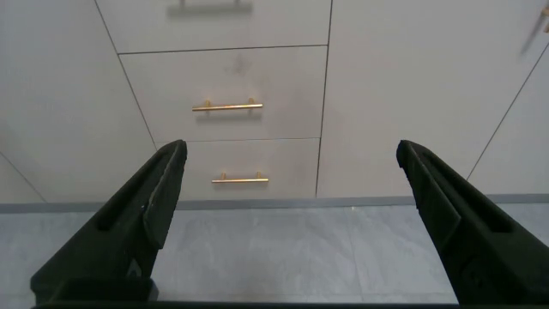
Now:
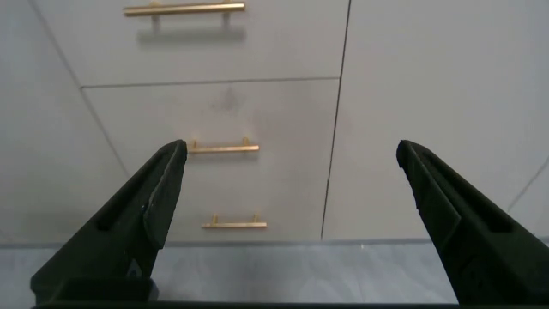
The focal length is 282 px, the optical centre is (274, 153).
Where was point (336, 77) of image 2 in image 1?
[324, 44]
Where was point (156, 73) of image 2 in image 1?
[181, 40]
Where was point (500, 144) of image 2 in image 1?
[464, 106]
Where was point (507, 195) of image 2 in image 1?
[476, 156]
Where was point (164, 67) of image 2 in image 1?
[187, 35]
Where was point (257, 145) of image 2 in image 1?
[261, 103]
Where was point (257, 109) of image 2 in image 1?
[261, 73]
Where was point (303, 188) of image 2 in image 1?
[299, 147]
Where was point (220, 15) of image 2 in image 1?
out of view
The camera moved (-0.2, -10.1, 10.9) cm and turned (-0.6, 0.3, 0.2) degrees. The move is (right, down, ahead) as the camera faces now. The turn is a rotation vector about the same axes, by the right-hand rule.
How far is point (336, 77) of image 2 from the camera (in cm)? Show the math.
Same point in image 1: (324, 44)
Lens distortion: small
Corrected for the turn = (324, 44) rotated by (0.6, -0.3, -0.2) degrees = (322, 41)
Shift in y = 41 − 77 = -36 px
Pixels from centre = 41 − 153 = -112 px
Depth = (focal length × move down − pixels from centre × move ahead) ÷ shift = (282 × (-10.1) − (-112) × 10.9) ÷ (-36) = (-2848.2 − (-1220.8)) ÷ (-36) = -1627.4 ÷ (-36) = 45.2 cm
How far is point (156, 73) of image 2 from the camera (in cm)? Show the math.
Same point in image 1: (181, 40)
Lens distortion: small
Corrected for the turn = (181, 40) rotated by (0.6, -0.3, -0.2) degrees = (179, 37)
Shift in y = 37 − 73 = -36 px
Pixels from centre = 37 − 153 = -116 px
Depth = (focal length × move down − pixels from centre × move ahead) ÷ shift = (282 × (-10.1) − (-116) × 10.9) ÷ (-36) = (-2848.2 − (-1264.4)) ÷ (-36) = -1583.8 ÷ (-36) = 44.0 cm
